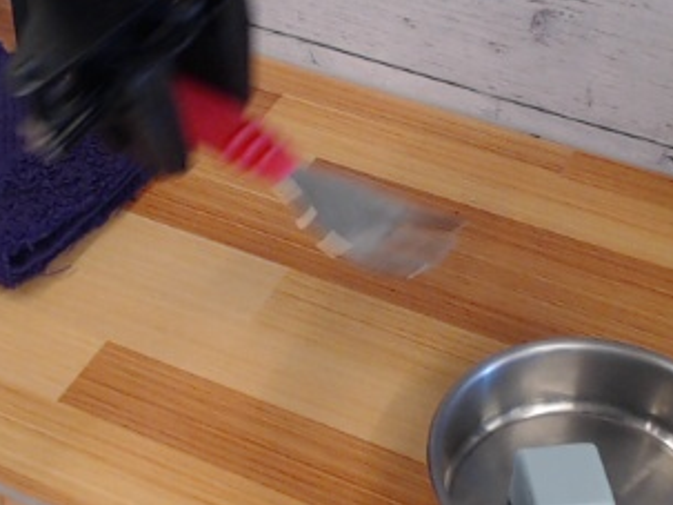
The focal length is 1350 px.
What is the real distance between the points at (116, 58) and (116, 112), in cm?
1.6
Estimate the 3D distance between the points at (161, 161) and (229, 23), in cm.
4.4
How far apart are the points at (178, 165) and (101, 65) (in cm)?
5.0
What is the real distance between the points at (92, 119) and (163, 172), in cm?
3.5
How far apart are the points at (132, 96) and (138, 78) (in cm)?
0.5
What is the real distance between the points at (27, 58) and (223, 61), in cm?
7.3
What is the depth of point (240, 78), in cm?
40.6
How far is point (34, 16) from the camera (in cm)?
35.1
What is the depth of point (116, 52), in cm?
36.0
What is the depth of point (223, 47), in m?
0.394
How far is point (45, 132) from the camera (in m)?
0.352
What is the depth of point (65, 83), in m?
0.362
